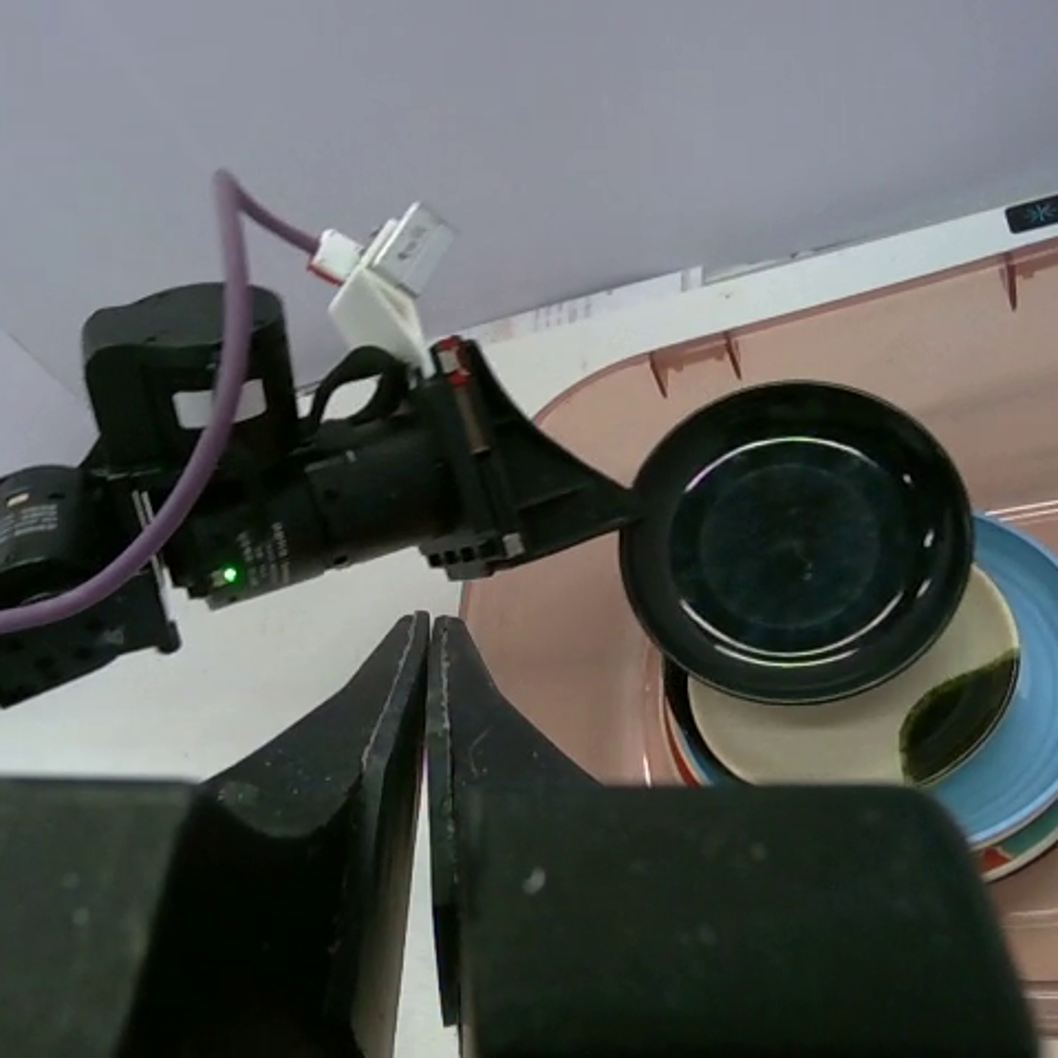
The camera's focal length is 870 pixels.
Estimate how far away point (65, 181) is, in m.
0.86
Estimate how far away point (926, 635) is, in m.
0.35
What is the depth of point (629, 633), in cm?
57.3
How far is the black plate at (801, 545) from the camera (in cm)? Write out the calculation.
Real size ≈ 13.9 cm
Opposite edges: (643, 504), (963, 585)
Size in the image = sqrt((963 - 643)^2 + (585 - 504)^2) = 330 px
Depth = focal length * real size / size in the image = 870 * 13.9 / 330 = 36.6 cm
